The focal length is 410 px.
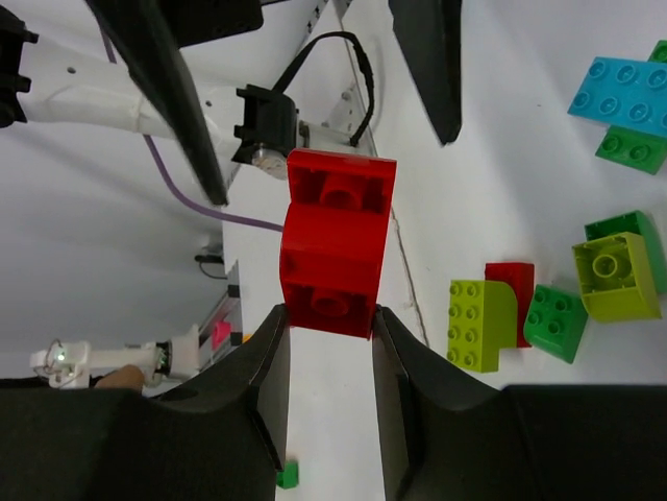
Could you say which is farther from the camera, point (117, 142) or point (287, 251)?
point (117, 142)

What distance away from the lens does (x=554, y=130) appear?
307 mm

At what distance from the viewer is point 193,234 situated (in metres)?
1.322

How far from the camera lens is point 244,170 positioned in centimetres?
95.0

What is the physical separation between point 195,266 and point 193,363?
0.500 m

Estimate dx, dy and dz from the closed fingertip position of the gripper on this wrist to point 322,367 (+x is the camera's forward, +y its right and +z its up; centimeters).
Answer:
(41.1, -2.3, -13.2)

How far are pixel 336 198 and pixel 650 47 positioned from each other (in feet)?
0.865

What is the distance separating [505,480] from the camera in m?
0.037

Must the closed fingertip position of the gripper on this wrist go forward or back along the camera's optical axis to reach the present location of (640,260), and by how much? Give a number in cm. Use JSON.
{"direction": "forward", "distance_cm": 7.2}

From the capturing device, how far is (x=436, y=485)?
0.061m

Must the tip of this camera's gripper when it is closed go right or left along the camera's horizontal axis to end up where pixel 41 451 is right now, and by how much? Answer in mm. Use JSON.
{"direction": "left", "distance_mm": 20}

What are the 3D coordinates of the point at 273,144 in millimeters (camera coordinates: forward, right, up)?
(445, -73, 120)

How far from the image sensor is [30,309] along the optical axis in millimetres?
1427

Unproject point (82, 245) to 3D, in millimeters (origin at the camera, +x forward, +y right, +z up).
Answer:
(1226, -779, 30)

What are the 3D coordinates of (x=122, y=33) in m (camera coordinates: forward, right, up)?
(0.113, -0.061, 0.062)

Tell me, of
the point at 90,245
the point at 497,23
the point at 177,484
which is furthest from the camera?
the point at 90,245

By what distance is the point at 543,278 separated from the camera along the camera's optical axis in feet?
0.997

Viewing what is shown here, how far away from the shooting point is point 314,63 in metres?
0.678

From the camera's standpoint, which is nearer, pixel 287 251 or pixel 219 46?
pixel 287 251

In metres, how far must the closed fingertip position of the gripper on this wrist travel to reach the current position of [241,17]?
0.134

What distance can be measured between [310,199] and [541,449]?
0.103 metres

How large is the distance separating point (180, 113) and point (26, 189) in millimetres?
1145

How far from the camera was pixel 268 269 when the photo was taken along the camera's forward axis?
77.1cm

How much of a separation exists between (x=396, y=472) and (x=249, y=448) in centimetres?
3.5

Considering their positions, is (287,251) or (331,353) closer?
(287,251)

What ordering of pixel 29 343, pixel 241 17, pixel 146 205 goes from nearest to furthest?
pixel 241 17 < pixel 146 205 < pixel 29 343

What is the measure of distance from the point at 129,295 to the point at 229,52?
1.081 meters
